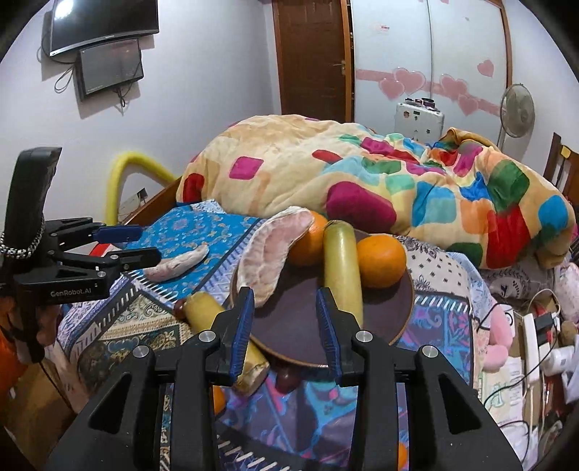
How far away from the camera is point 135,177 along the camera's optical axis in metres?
1.104

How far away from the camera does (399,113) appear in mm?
1268

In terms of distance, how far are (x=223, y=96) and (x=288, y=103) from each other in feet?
3.470

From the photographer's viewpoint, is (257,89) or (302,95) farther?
(302,95)

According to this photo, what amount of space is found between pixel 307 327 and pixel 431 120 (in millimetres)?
1655

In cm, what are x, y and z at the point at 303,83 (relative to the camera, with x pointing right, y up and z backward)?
(24.5, 183.4, -215.9)

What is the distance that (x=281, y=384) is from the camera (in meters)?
0.156

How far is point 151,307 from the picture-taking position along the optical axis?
0.766ft

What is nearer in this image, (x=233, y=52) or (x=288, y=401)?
(x=288, y=401)

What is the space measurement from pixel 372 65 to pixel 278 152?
1591 mm

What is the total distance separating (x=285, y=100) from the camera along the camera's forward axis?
239.3cm

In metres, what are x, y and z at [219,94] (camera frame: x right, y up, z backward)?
(-0.544, 1.253, -1.582)

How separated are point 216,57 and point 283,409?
215.7 centimetres

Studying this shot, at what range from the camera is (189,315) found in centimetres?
19.6

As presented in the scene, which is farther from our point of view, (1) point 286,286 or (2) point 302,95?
(2) point 302,95

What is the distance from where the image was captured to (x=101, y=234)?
17.7 centimetres

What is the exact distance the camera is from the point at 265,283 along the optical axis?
0.668 ft

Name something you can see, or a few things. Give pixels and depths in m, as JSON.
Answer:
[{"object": "bright patchwork quilt", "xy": [362, 182], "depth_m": 0.459}, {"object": "brown plate", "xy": [394, 318], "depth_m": 0.186}, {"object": "long yellow-green fruit", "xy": [341, 268], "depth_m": 0.190}, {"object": "large pomelo wedge", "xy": [271, 253], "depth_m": 0.216}]
